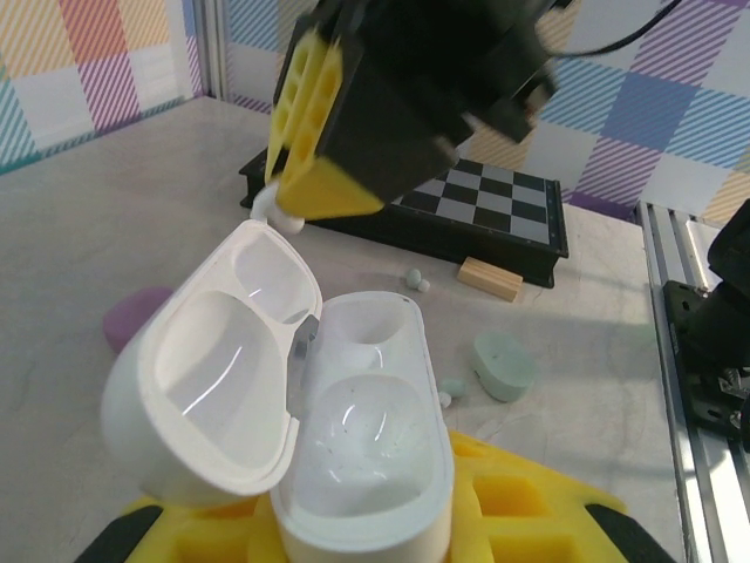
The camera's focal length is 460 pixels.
Suppose the small wooden block @ column 477, row 275 is dragged straight away from the lid @ column 199, row 409. Which way does it move in the camera's view, left or right? Answer: right
Rotate the picture so its right edge becomes the top. Is the lid @ column 199, row 409 now below or above the small wooden block @ column 477, row 275? Answer: below
Does the lid @ column 199, row 409 fail to be farther from the lens than the small wooden block @ column 477, row 275? Answer: yes
